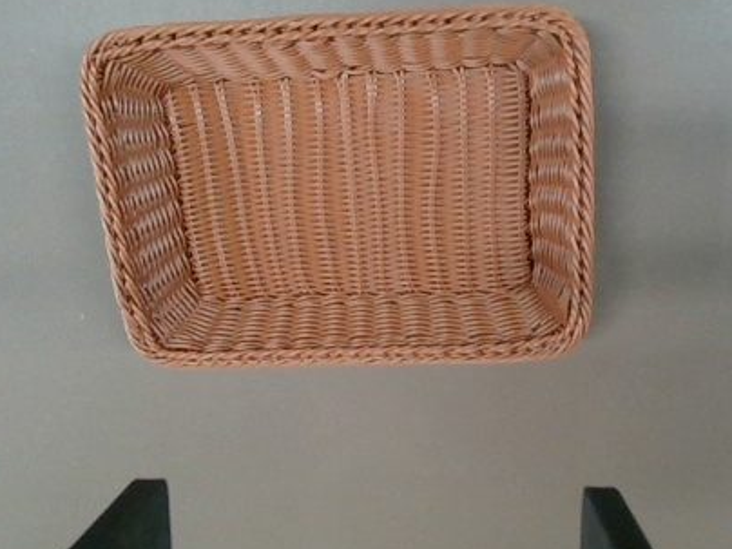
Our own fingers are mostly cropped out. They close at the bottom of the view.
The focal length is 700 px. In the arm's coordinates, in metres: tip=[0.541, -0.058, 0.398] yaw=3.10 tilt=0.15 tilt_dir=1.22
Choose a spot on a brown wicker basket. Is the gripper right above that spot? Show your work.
Brown wicker basket: at (332, 189)
Going straight down, the gripper lands at: (431, 221)
Gap right in the picture ≈ -0.077 m
Gap up in the picture ≈ 0.027 m
Picture right, in the arm's axes = (cos(yaw), sin(yaw)) = (cos(3.10), sin(3.10)) = (-0.999, 0.042)
Picture up, in the arm's axes = (-sin(yaw), cos(yaw)) = (-0.042, -0.999)
Move = gap right × picture right + gap up × picture up = -0.077 × (-0.999, 0.042) + 0.027 × (-0.042, -0.999) = (0.076, -0.030) m
Goal = tip + move = (0.541, -0.058) + (0.076, -0.030) = (0.617, -0.088) m
Length of the move = √(0.076² + (-0.030)²) = 0.082 m
Lined up (within 0.02 m)? 0.082 ≥ 0.02, so no
